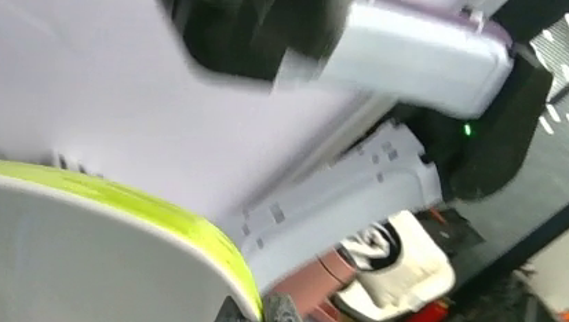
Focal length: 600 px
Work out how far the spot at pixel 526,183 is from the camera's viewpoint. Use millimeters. 4141 mm
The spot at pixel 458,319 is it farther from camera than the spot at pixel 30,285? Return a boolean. true
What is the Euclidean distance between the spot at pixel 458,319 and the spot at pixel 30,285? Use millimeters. 4640 mm
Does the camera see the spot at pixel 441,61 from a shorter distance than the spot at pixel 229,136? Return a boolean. true
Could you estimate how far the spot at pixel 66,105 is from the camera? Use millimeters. 694 mm
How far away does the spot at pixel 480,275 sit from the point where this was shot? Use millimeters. 4150 mm
